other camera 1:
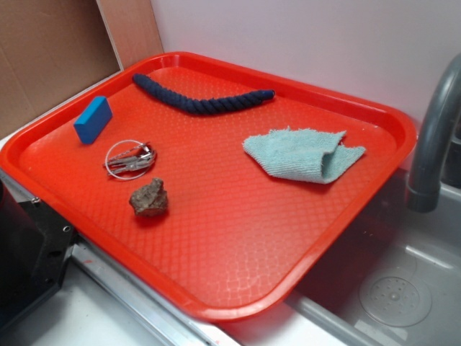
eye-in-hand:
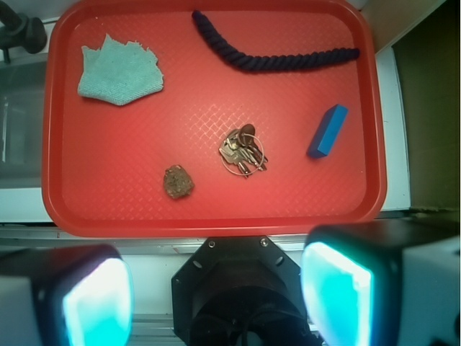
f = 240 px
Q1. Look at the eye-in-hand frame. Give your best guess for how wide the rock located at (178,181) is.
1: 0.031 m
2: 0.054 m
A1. 1: 0.031 m

